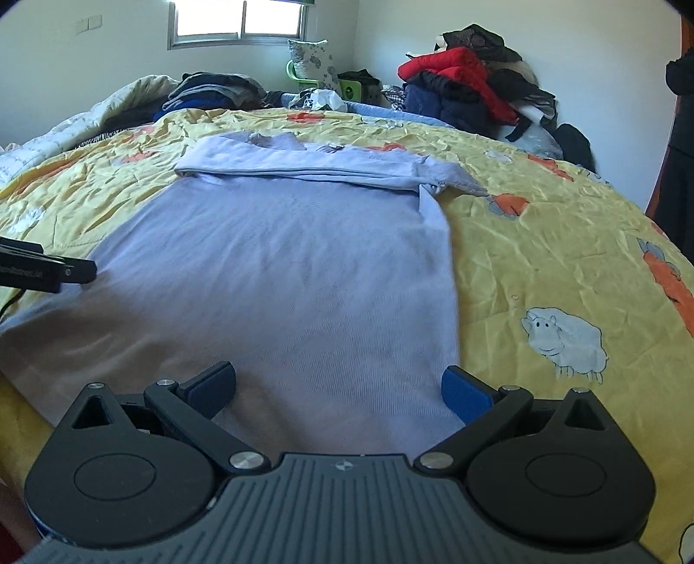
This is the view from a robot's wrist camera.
Tell me which of the light blue shirt near (295, 260) and the spot at (551, 153) is more distant from the lens.
Answer: the spot at (551, 153)
Any idea how far the light blue shirt near (295, 260) is from the spot at (390, 241), in cm?
Answer: around 7.3 centimetres
Need to know if the spot at (312, 286) is further from the camera than the spot at (390, 241).
Answer: no
Compute the depth of the spot at (394, 41) in camera coordinates. In cm, please.
Answer: around 203.1 centimetres
How long would a straight line from the spot at (394, 41) to the spot at (328, 14) be, in cm?
Answer: around 62.3 centimetres
Guess how far the spot at (399, 97) is from the lens. In cm, please.
Answer: around 148.8 centimetres
